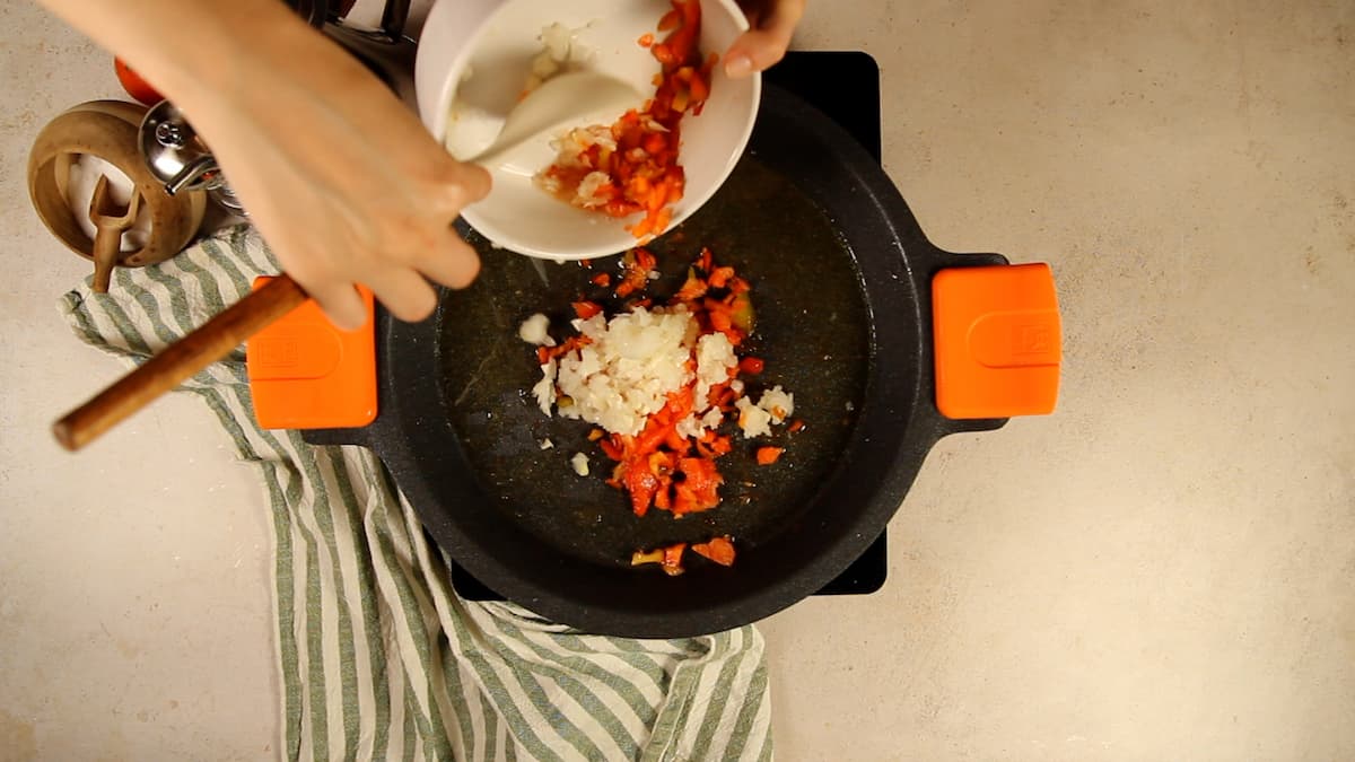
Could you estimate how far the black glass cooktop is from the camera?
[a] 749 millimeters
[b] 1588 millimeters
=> a
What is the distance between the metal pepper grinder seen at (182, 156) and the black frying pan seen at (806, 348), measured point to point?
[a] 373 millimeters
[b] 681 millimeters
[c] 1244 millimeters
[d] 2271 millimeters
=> a
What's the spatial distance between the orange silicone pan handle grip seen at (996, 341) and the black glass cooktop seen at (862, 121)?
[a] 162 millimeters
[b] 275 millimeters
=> a
